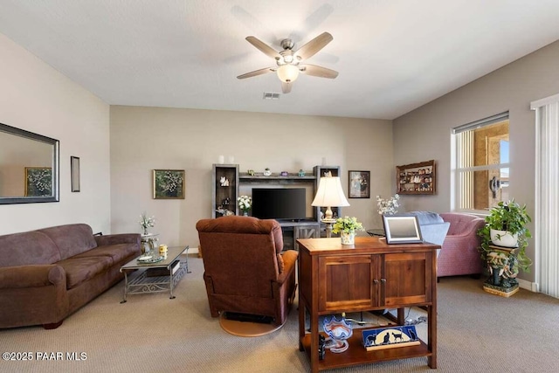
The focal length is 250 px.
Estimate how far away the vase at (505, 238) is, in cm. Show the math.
Edge pixels: (490, 236), (518, 240)
Physical size ~ 34.8 cm
Size in pixels = sqrt((518 - 490)**2 + (240 - 236)**2) = 28 px
Distance = focal length * physical size / size in pixels = 250 * 34.8 / 28 = 310.7 cm
